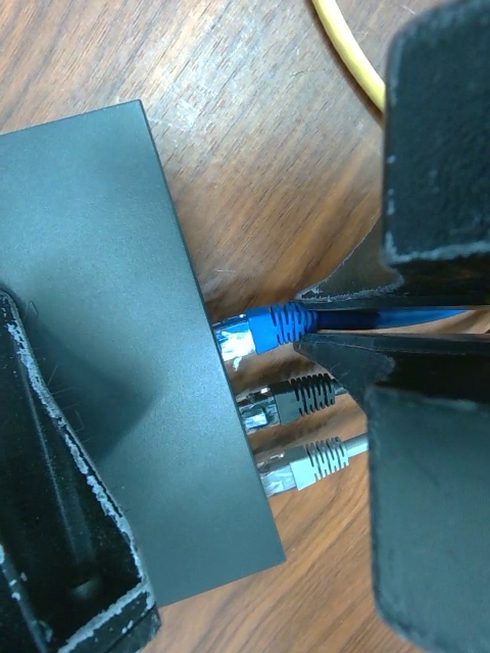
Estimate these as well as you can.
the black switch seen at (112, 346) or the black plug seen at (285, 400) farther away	the black plug
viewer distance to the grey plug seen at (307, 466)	15cm
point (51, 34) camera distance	11cm
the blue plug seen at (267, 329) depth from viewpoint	13cm
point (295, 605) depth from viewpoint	19cm
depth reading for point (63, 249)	11cm
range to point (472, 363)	6cm
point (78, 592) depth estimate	7cm
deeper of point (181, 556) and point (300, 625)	point (300, 625)
